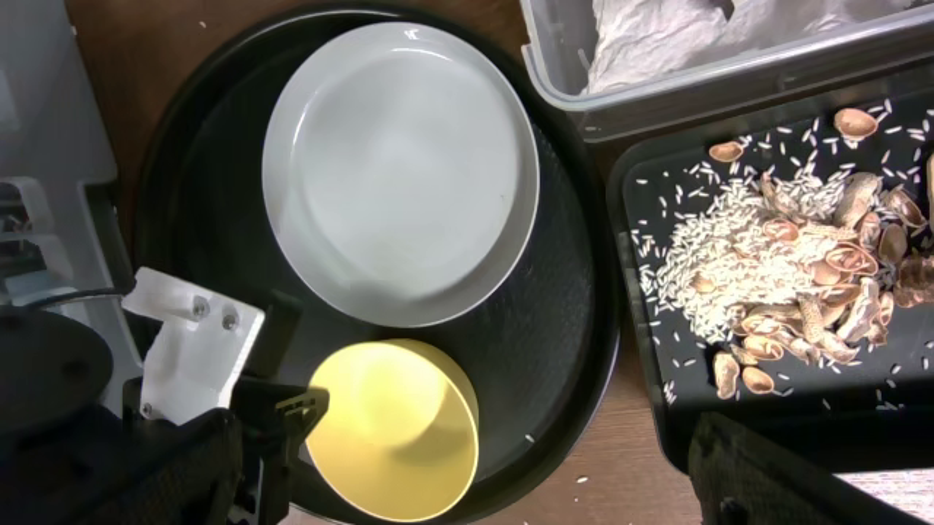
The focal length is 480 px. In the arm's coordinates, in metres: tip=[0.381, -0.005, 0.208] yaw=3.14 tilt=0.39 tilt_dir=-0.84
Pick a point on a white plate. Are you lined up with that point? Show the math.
White plate: pixel (393, 166)
Going straight down, the gripper lands at: (554, 270)
Gap right in the image ≈ -0.108 m
Gap up in the image ≈ 0.065 m
Image right, in the arm's axes = (cos(yaw), sin(yaw)) = (cos(3.14), sin(3.14)) = (-1.000, 0.002)
Image up, in the arm's axes = (-sin(yaw), cos(yaw)) = (-0.002, -1.000)
Move = gap right · image right + gap up · image up = -0.108 · (-1.000, 0.002) + 0.065 · (-0.002, -1.000) = (0.108, -0.065) m
New position = tip + move = (0.381, -0.005) + (0.108, -0.065) = (0.489, -0.070) m
Length of the move = √(0.108² + (-0.065)²) = 0.126 m
Lined up (within 0.02 m)? 0.126 ≥ 0.02, so no
